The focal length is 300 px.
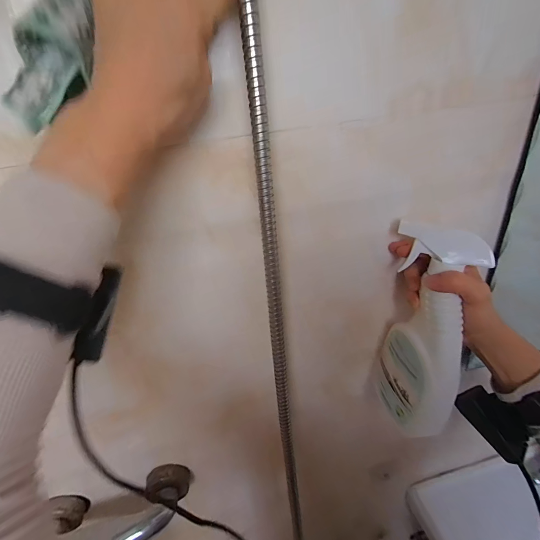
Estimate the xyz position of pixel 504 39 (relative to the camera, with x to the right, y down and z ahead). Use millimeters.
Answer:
(208, -204, 262)

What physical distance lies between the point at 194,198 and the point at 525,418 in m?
0.386

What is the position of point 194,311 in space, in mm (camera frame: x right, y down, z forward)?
(-79, 44, 312)

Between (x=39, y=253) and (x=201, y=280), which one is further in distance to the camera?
(x=201, y=280)

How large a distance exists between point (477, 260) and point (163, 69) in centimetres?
29.9

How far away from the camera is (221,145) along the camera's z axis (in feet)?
0.818

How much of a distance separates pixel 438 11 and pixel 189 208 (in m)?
0.265

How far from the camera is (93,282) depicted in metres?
0.172

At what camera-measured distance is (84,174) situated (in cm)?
15.0

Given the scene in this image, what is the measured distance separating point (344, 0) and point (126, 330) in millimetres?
349

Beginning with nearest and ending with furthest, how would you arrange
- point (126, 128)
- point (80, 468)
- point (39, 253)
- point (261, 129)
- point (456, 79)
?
point (39, 253) < point (126, 128) < point (261, 129) < point (456, 79) < point (80, 468)

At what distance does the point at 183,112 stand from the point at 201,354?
0.242 m

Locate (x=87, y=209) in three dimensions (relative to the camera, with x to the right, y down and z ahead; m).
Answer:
(-0.094, -0.031, 0.152)

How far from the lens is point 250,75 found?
0.207 m

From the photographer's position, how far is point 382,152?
11.44 inches

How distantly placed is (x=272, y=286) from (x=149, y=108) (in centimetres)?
16.8

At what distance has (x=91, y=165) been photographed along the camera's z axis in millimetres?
153

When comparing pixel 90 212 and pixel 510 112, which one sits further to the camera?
pixel 510 112

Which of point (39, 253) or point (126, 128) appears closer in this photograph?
point (39, 253)

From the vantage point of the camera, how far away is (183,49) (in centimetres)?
16.7

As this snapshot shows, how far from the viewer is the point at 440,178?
0.314 meters

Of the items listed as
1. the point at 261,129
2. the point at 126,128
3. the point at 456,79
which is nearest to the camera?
the point at 126,128

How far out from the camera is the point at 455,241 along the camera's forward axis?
288 millimetres
